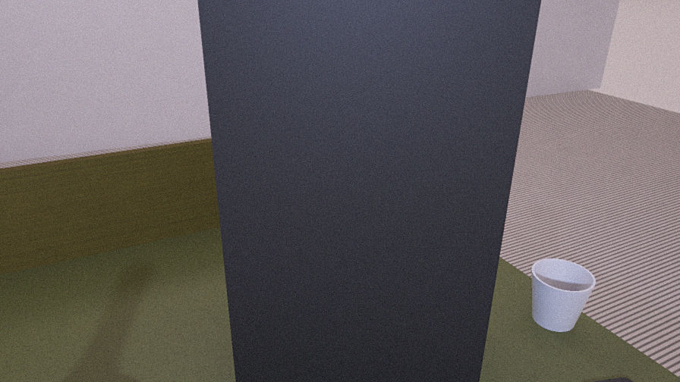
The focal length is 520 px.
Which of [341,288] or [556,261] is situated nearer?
[341,288]

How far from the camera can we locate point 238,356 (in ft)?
1.84

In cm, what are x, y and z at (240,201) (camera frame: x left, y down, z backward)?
(9.3, 1.0, -47.9)

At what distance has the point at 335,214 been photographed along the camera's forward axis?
473mm

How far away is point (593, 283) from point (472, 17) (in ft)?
1.68

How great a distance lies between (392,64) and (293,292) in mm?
244

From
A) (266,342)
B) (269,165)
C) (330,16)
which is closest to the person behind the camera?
(330,16)

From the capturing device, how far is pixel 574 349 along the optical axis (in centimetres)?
73.1

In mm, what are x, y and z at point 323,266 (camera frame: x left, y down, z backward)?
(16, 73, -498)

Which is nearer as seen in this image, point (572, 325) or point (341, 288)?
point (341, 288)

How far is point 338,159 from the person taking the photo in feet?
1.48

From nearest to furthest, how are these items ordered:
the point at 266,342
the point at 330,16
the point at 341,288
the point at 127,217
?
the point at 330,16
the point at 341,288
the point at 266,342
the point at 127,217

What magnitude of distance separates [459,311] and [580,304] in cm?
32.9

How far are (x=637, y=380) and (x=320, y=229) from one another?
1.645 ft

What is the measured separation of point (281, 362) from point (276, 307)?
7.3cm

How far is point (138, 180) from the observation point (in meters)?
0.93

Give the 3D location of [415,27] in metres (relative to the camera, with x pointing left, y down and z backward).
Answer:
(-0.058, -0.126, -0.397)

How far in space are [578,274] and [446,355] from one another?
14.23 inches

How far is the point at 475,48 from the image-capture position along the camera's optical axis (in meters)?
0.40

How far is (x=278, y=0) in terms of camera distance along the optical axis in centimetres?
40.1

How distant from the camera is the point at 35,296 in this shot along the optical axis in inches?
32.66

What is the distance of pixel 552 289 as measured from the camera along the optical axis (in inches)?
28.72

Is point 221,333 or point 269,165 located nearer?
point 269,165
